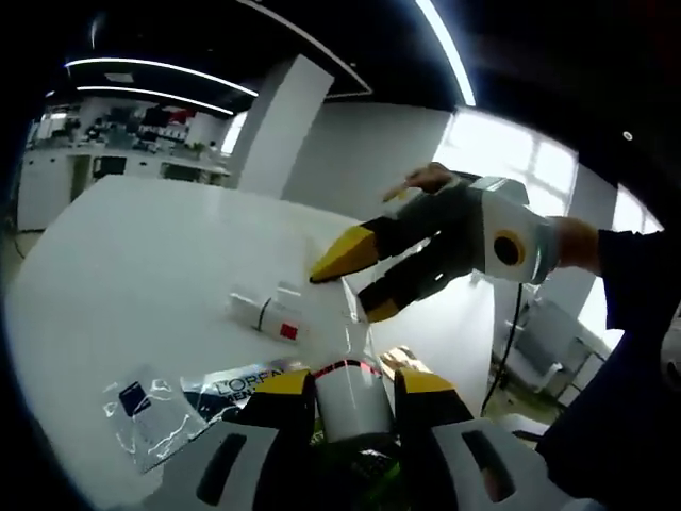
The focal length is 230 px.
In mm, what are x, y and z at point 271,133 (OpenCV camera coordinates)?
(-968, -1645, 2279)

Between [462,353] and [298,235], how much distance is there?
0.477 metres

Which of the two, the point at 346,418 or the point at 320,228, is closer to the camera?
the point at 346,418

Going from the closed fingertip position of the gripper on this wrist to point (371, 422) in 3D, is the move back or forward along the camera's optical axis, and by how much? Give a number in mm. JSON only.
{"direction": "back", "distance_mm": 45}

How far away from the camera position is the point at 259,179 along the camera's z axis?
2.487 m

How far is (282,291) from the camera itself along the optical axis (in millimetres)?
246

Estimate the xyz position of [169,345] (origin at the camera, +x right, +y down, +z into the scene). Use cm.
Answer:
(-14.5, 6.2, 12.9)

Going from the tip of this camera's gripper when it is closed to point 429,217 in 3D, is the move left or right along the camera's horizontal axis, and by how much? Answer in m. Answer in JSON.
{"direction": "right", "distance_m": 0.059}

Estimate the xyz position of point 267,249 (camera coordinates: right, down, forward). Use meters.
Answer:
(-0.159, -0.036, 0.410)

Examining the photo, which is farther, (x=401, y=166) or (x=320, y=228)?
(x=401, y=166)

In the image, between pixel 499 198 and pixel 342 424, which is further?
pixel 499 198

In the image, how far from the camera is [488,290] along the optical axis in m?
1.212

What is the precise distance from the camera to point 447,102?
7.002ft

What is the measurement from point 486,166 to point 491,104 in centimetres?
88.8

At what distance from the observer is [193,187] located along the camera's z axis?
0.668 m

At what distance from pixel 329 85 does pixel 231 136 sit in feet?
9.681

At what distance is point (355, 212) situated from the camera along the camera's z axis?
9.488 ft

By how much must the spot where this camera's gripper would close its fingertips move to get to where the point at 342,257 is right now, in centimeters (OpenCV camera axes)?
(-0.3, -5.8, 1.9)

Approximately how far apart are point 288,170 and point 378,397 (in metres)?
3.098

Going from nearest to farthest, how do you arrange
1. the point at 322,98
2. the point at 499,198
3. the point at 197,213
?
the point at 499,198 < the point at 197,213 < the point at 322,98

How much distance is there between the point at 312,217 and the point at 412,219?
880 millimetres

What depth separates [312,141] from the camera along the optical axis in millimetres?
3309

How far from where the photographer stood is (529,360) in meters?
1.191

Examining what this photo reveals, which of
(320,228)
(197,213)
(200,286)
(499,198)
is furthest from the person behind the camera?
(320,228)

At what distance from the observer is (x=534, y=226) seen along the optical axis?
0.111m

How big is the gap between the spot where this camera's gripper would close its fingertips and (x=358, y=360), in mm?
21

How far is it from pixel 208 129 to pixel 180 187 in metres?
5.535
